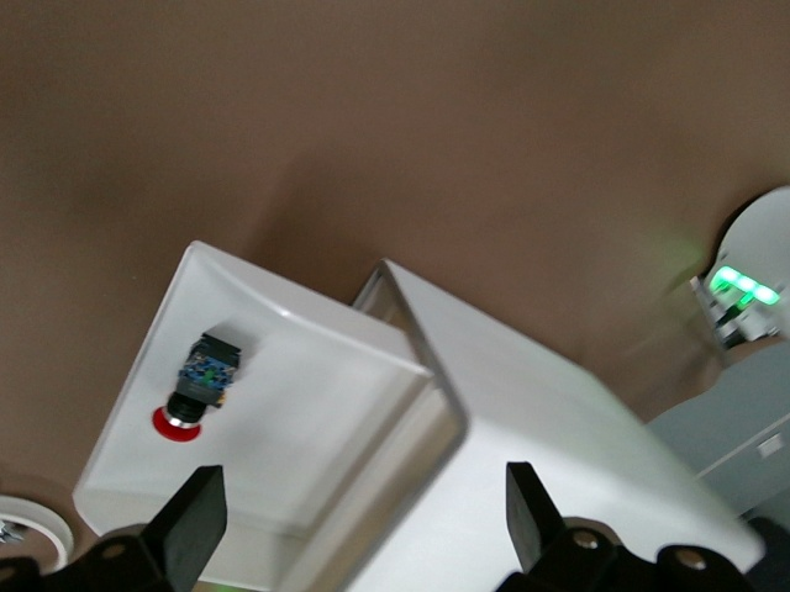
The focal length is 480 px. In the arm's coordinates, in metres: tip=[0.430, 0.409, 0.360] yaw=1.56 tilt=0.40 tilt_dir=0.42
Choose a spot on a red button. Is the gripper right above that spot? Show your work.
Red button: at (198, 381)
Going straight down, the gripper lands at: (319, 194)
Offset right in the picture: about -0.103 m
Offset up in the picture: about -0.082 m
Picture right, in the arm's axes = (cos(yaw), sin(yaw)) = (cos(1.56), sin(1.56)) = (0.011, 1.000)
Picture up, in the arm's axes = (-sin(yaw), cos(yaw)) = (-1.000, 0.011)
Move = offset right * picture right + offset up * picture up = -0.103 * (0.011, 1.000) + (-0.082) * (-1.000, 0.011) = (0.081, -0.104) m
New position = tip + move = (0.430, 0.409) + (0.081, -0.104) = (0.511, 0.305) m
Distance to move = sqrt(0.081^2 + (-0.104)^2) = 0.132 m
Lined up (within 0.02 m)? 0.132 >= 0.02, so no
